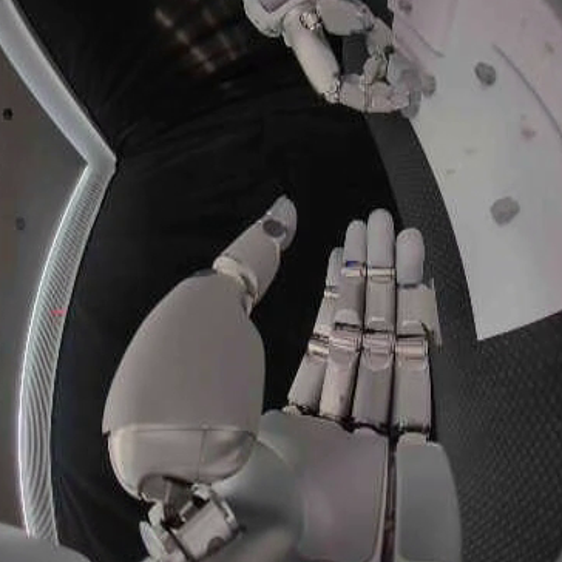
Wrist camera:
### I'm trying to figure out how much farther back the point at (x=195, y=142) is than the point at (x=403, y=172). Any idea?
[A] 73.5 centimetres
[B] 155.5 centimetres
[C] 34.7 centimetres
[D] 329.0 centimetres
A

### Need to know how much deeper the point at (x=116, y=176) is than the point at (x=142, y=206).
[A] 15.4 centimetres
[B] 7.5 centimetres
[C] 31.5 centimetres
C

### Does the point at (x=169, y=127) or the point at (x=179, y=186) sit farther from the camera?
[A] the point at (x=179, y=186)
[B] the point at (x=169, y=127)
B

### How far into the scene is the point at (x=170, y=261), counting from the camera?
[A] 139.1 centimetres
[B] 82.1 centimetres
[C] 48.5 centimetres
B

